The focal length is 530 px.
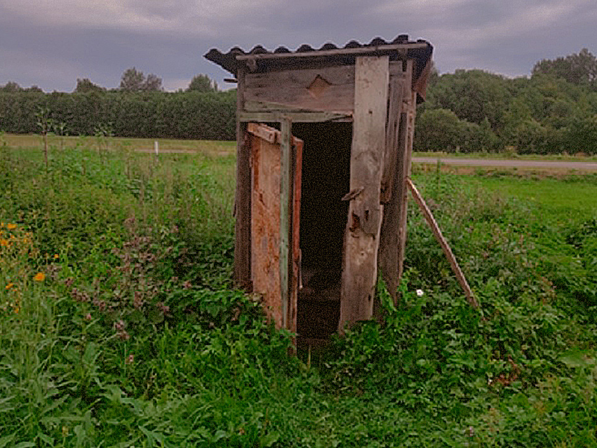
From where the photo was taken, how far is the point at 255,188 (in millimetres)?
5589

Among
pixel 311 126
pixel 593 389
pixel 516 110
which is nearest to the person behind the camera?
pixel 593 389

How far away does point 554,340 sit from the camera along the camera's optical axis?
5495 millimetres

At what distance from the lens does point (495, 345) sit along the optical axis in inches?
208

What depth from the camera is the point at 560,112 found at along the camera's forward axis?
39984 mm

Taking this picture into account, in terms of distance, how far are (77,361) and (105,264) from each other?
2.35 meters

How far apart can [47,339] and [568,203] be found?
38.9 ft

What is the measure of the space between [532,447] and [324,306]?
3910 millimetres

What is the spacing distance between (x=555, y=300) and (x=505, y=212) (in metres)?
4.16

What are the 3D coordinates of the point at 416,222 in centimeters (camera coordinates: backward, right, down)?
(-803, 178, -2)

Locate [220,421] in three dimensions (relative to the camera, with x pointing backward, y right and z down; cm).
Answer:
(-372, -54, 138)

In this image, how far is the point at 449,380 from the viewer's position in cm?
480

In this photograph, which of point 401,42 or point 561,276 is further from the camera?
point 561,276

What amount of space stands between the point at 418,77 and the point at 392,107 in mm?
878

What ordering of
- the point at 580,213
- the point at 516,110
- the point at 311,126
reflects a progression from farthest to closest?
the point at 516,110 > the point at 580,213 > the point at 311,126

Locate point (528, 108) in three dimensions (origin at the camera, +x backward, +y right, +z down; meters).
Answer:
(-40.98, 17.71, -8.89)

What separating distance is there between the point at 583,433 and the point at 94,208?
22.3 feet

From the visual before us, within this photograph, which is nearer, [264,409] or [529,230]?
[264,409]

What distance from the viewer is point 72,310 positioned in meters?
4.76

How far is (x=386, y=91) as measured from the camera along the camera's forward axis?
5068 mm

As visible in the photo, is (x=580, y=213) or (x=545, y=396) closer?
(x=545, y=396)

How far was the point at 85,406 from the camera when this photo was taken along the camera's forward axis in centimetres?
363

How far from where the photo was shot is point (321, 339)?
6.39m
